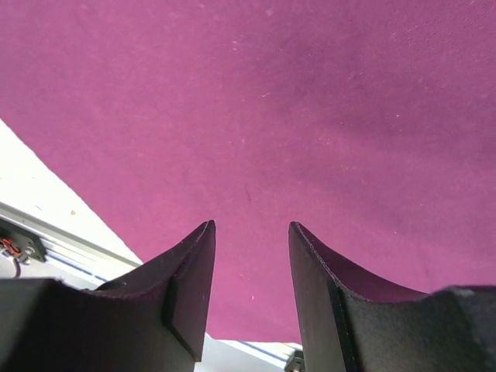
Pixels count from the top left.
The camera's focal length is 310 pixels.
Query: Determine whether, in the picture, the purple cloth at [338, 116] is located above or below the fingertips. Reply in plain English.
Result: In the picture, the purple cloth at [338, 116] is above the fingertips.
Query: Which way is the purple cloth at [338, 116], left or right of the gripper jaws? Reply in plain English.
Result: Going by the photo, right.
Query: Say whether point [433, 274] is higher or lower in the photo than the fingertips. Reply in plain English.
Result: In the photo, point [433, 274] appears lower than the fingertips.
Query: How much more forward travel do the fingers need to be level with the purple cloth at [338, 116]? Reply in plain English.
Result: About 6.5cm.
